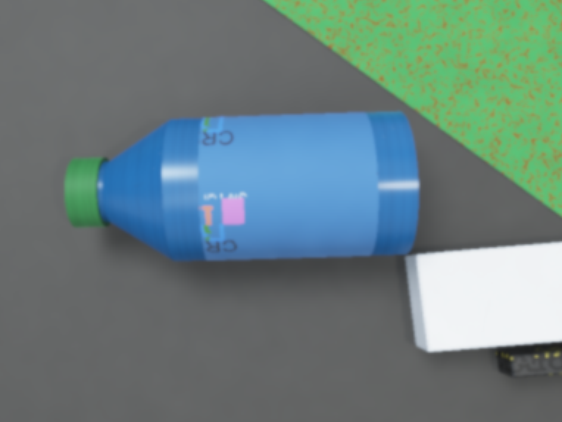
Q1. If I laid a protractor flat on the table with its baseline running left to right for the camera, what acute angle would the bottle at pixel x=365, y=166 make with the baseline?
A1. 2 deg.

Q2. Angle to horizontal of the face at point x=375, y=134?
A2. 31 deg.

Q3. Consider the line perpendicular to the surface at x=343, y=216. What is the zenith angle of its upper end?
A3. 33 deg.

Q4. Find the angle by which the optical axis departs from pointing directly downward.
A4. 6 deg.

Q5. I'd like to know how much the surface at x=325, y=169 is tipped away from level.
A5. 2 deg.

